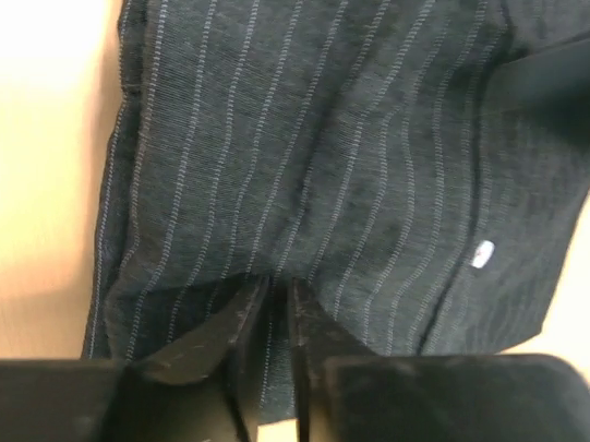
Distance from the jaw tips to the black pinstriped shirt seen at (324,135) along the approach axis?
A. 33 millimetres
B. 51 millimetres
A. 33 millimetres
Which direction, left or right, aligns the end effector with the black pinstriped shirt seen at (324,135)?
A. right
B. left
A. right
